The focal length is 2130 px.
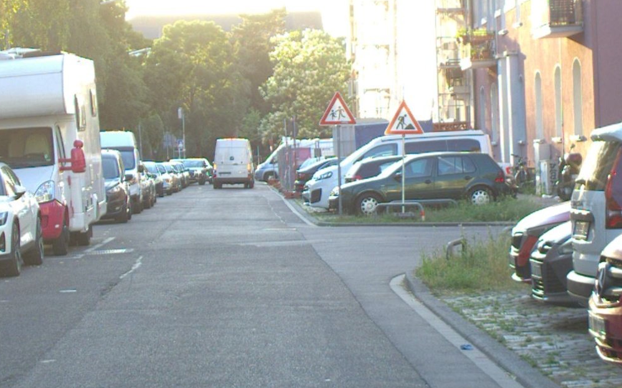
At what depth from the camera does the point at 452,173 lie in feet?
158

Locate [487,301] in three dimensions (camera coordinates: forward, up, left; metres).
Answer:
(19.72, -0.99, -1.63)

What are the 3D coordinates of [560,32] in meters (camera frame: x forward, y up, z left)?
(59.95, 4.50, -6.99)

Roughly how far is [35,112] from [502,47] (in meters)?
38.2

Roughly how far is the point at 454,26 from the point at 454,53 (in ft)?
4.18

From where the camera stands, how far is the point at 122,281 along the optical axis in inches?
926

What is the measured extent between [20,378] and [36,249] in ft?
44.0

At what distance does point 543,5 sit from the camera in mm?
63326

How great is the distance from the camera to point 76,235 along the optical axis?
107 ft

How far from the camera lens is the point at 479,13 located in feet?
249

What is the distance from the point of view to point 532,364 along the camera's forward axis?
14.5 m

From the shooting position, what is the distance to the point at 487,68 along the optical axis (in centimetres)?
7695

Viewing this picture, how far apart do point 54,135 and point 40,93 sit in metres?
1.58

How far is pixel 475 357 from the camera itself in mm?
15321

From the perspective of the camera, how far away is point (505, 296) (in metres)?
20.3

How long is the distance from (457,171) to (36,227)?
71.8ft

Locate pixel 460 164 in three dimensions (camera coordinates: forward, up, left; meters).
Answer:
(48.05, 0.66, -3.36)
